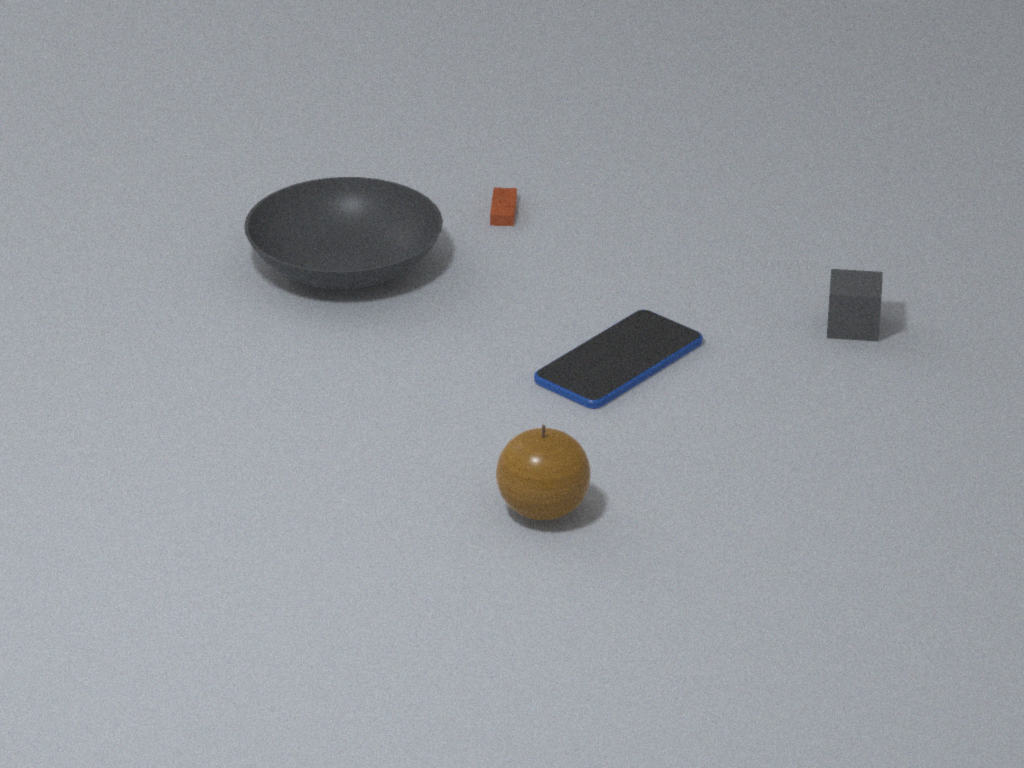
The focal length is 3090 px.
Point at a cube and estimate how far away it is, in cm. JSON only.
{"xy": [854, 305], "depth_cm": 252.0}
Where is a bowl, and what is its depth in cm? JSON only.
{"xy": [343, 231], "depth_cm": 268.2}
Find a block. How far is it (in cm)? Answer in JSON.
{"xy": [503, 207], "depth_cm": 271.0}
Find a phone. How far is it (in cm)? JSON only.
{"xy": [618, 359], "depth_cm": 249.6}
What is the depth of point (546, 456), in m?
2.28
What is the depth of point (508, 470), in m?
2.29
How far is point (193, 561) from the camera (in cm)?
226.8
